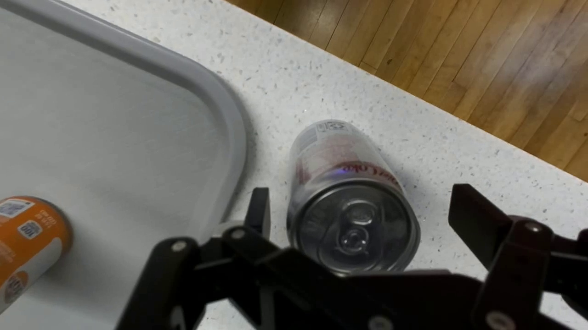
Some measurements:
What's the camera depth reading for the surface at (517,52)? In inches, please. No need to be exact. 41
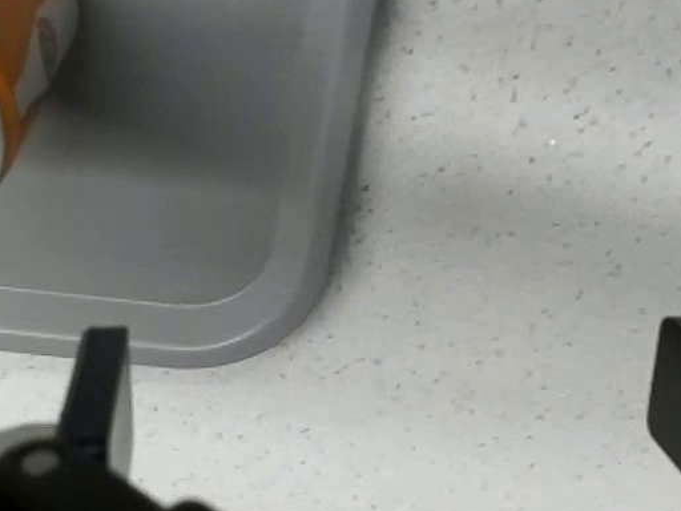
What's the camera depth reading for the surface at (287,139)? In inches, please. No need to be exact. 14
